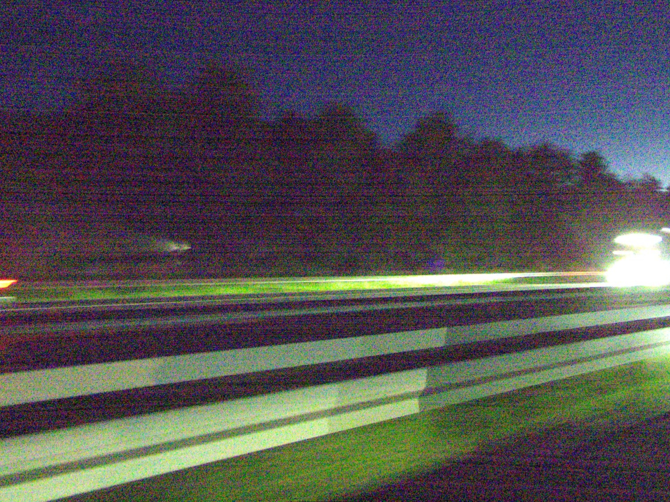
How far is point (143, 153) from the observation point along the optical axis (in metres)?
24.0

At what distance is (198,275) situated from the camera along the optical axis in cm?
2343

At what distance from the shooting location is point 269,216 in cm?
2892

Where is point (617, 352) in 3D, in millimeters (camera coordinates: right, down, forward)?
(3019, 1049, 4435)

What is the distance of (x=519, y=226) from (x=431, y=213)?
37.4 feet

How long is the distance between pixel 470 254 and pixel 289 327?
3441 cm

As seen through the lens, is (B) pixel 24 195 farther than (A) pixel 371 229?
No

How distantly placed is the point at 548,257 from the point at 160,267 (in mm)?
38497

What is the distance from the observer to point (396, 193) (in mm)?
33063

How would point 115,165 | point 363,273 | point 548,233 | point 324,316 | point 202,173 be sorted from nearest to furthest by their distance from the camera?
1. point 324,316
2. point 115,165
3. point 202,173
4. point 363,273
5. point 548,233

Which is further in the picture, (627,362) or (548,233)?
(548,233)

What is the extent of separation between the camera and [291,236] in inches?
1139

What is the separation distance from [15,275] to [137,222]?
49.8 ft

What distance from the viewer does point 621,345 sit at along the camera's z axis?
440cm

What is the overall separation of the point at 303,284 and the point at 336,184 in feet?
31.5

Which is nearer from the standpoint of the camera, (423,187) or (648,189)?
(423,187)

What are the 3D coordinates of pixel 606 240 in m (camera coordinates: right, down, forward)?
(33.44, -1.27, 51.07)

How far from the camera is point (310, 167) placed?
30297 mm

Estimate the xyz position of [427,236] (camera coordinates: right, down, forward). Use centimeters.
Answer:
(797, -124, 3563)

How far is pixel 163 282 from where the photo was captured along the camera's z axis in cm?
2002

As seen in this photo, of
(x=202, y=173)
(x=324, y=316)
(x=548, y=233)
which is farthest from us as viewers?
(x=548, y=233)

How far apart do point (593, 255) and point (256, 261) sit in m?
40.2

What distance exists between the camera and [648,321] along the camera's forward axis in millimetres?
6451
